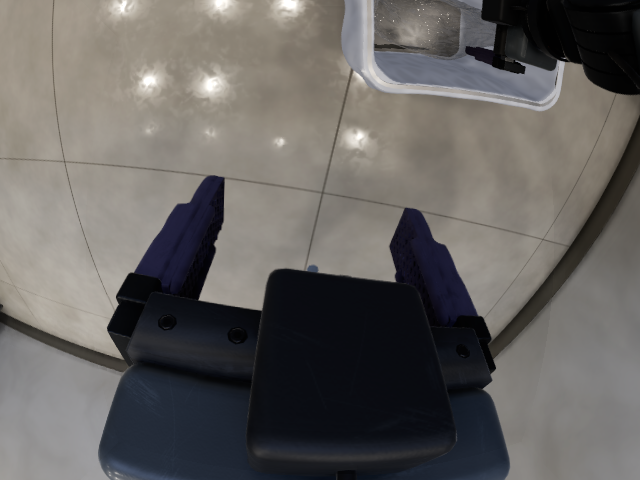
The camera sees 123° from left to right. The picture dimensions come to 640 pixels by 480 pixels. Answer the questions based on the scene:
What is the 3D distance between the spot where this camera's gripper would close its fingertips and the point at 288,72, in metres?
0.537

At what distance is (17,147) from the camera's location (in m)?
0.593

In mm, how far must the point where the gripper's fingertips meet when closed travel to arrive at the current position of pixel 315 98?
536

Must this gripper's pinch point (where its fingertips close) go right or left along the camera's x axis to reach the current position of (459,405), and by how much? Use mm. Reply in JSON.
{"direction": "right", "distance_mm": 38}

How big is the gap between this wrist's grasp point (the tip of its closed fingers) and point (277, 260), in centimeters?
75.3

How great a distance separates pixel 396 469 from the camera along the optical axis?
0.040 m

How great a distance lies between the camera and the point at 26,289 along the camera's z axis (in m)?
1.041

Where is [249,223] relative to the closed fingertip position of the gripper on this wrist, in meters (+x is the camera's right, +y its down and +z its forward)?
(-0.192, -0.031, 0.653)

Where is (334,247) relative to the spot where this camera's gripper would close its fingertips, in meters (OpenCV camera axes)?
(0.046, 0.036, 0.709)

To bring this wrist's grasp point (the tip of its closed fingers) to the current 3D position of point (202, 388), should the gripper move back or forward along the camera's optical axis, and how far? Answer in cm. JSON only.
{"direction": "back", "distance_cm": 10.4}

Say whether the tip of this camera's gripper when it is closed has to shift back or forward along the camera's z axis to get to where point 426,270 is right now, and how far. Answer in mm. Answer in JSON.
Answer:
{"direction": "back", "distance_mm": 40}

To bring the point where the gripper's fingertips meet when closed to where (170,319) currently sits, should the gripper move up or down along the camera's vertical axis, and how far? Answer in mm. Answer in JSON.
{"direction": "down", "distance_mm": 33}

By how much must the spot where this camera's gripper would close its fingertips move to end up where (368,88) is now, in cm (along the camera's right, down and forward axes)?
(11.0, -31.7, 43.2)

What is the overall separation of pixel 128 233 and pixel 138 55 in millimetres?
551

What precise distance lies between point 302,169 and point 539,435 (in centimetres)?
133.7

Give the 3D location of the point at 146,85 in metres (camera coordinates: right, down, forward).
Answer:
(-0.410, -0.365, 0.556)

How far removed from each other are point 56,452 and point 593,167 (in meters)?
2.646

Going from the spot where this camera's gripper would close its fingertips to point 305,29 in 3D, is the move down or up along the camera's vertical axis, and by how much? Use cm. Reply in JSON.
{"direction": "up", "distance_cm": 41.8}

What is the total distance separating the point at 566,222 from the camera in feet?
2.661

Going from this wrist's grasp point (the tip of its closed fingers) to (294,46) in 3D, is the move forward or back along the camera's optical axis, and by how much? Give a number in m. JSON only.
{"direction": "forward", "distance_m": 0.373}
